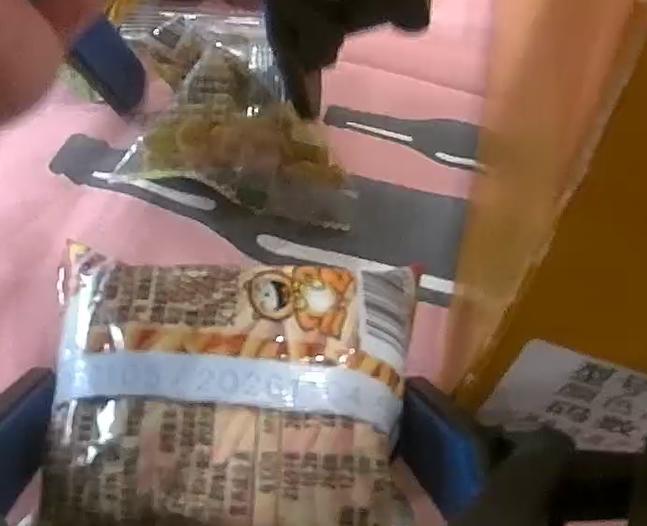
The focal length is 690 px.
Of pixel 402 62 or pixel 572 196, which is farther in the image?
pixel 402 62

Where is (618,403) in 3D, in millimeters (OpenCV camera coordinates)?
(60, 28, 130)

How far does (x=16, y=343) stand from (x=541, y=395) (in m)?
0.125

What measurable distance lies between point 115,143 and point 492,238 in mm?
124

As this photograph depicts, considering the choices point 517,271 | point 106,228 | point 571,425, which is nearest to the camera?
point 517,271

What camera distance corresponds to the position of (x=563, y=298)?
0.112m

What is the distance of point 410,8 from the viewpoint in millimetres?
145

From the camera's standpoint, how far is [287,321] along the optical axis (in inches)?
4.52

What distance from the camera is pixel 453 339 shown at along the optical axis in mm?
170

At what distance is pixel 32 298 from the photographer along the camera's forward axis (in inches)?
6.81

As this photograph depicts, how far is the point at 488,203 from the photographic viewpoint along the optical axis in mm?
176

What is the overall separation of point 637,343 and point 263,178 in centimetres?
11.7

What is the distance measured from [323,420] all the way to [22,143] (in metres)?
0.154

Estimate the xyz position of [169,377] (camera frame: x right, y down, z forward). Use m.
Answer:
(-0.024, 0.019, 0.109)

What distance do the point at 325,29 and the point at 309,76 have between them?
0.027 m

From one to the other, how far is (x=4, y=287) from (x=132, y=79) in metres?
0.077

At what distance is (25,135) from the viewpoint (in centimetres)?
21.2

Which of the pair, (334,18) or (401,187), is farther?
(401,187)

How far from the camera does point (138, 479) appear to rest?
10.3cm

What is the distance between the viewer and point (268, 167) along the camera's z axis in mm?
197

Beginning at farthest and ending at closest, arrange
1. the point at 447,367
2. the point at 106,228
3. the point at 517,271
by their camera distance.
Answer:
1. the point at 106,228
2. the point at 447,367
3. the point at 517,271

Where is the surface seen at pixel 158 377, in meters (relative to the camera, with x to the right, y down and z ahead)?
(-0.026, 0.019, 0.109)

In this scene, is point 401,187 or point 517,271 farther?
point 401,187
